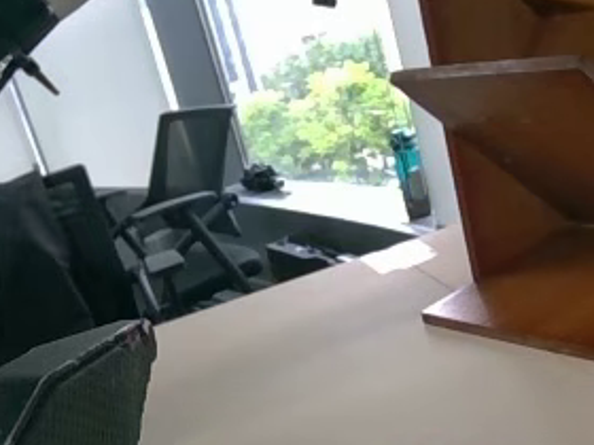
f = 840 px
Estimate how far from the lens the spot at column 467, row 126 is. Roughly is fine. -> ~0.60 meters
Tell me the distance from the viewpoint to the spot at column 529, row 34. Roughly is fine. -> ~0.65 meters
how far away is the spot at column 115, row 352 from the camera in this shot
Roughly is fine. -> ~0.09 meters
For the spot at column 421, row 395 and the spot at column 49, row 426, which is farther from the camera? -> the spot at column 421, row 395
As seen in the photo, which lies farther from the camera: the spot at column 115, row 422 or the spot at column 455, row 321? -> the spot at column 455, row 321
